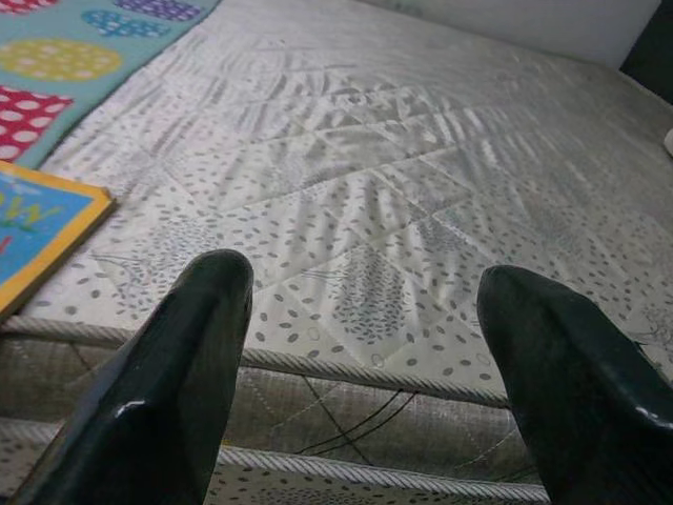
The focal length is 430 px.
[request] Order the surface at column 85, row 221 and the surface at column 85, row 367 by distance to the camera: which is closest?
[reply] surface at column 85, row 367
[request] Estimate how far the surface at column 411, row 384 lies from the surface at column 85, row 221 in the physical scene. Report lengths in inches. A rough figure will do. Digits only.
[reply] 11
[request] What's the distance to the surface at column 276, row 368 from the camera position in inches? A rough figure will do. Digits only.
[reply] 11
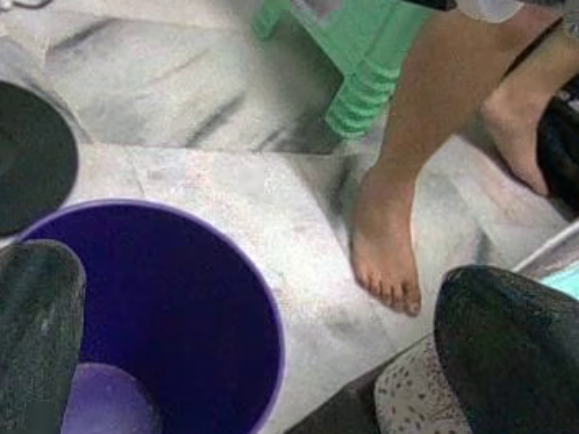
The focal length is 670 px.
[request] Order the surface at column 519, row 259 and the surface at column 425, row 143 by distance to the camera: which is closest?
[reply] surface at column 425, row 143
[request] Estimate how far the surface at column 519, row 259 lies from the surface at column 535, row 433 in the physical scene. Report lengths in inches. A rough figure will do. Digits only.
[reply] 48
[request] What's the distance to the surface at column 351, row 153 from the camera position in inches? A rough figure will do. Digits only.
[reply] 47
